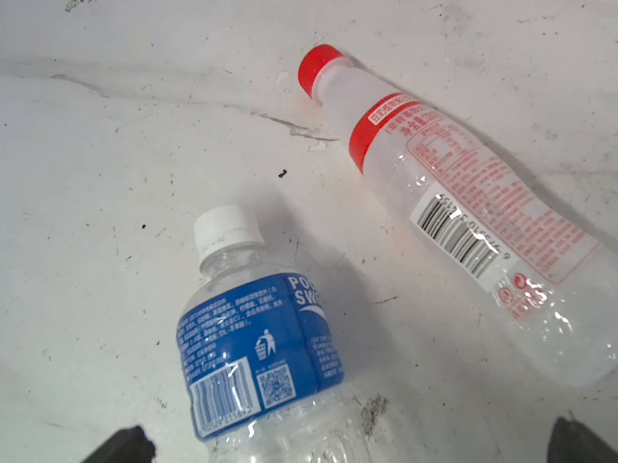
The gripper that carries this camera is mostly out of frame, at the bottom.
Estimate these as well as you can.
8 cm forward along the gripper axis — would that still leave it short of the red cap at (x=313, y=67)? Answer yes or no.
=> yes
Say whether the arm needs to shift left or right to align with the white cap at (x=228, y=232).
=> left
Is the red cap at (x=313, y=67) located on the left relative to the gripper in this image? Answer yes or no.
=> yes
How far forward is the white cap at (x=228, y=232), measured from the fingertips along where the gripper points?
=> around 10.4 cm
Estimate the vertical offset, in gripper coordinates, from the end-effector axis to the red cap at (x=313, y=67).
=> 4.5 cm up
